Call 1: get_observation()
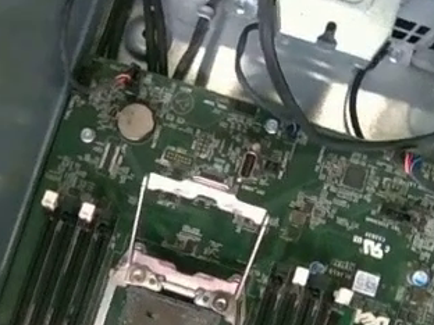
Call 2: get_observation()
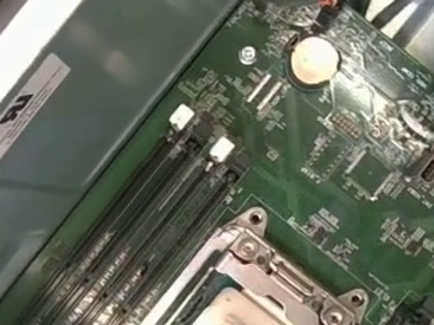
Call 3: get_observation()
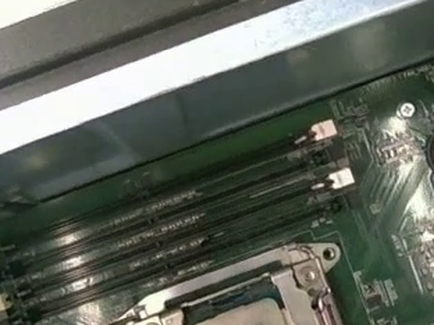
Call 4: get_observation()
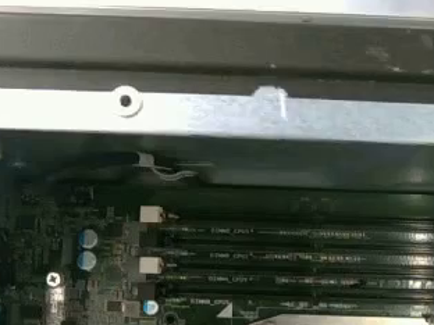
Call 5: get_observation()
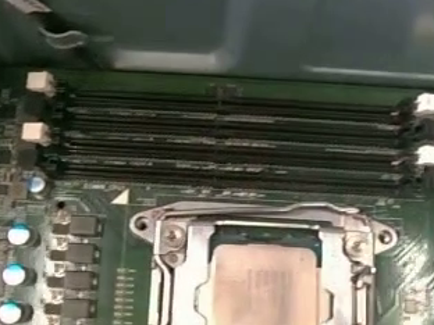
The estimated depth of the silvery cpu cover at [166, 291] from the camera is 0.200 m.
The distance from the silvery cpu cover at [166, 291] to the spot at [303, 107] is 0.090 m.
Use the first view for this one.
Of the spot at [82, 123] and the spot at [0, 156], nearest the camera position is the spot at [0, 156].
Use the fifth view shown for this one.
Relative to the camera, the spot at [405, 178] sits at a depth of 0.213 m.
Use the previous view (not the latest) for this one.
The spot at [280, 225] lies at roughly 0.234 m from the camera.
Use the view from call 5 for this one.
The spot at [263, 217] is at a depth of 0.212 m.
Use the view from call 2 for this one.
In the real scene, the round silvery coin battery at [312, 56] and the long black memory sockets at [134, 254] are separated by 0.112 m, point to point.
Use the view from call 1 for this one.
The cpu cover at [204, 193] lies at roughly 0.300 m from the camera.
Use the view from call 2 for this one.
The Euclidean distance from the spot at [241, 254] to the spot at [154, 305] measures 0.043 m.
